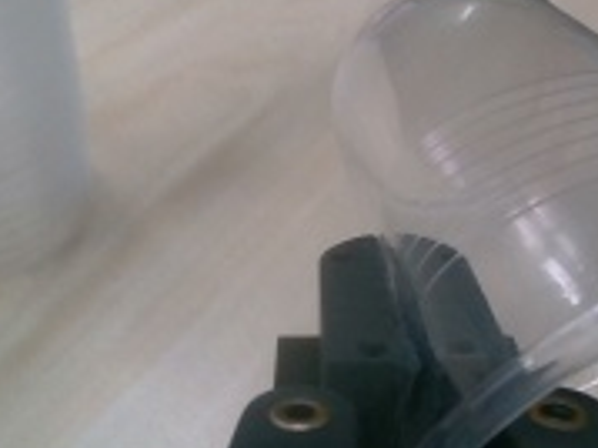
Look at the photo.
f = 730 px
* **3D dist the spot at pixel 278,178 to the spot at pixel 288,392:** 16 centimetres.
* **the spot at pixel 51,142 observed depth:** 18 centimetres.
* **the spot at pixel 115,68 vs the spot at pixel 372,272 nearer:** The spot at pixel 372,272.
